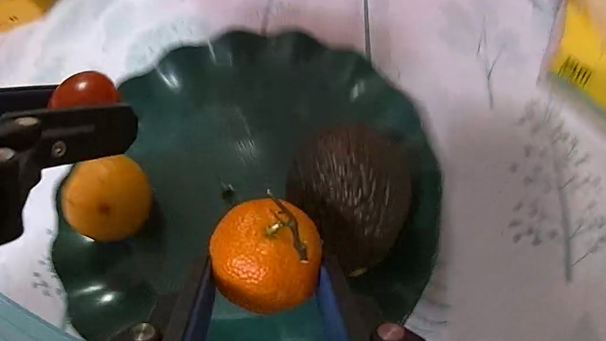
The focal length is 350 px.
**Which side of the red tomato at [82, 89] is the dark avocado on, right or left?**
right

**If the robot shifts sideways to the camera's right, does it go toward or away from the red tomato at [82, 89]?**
away from

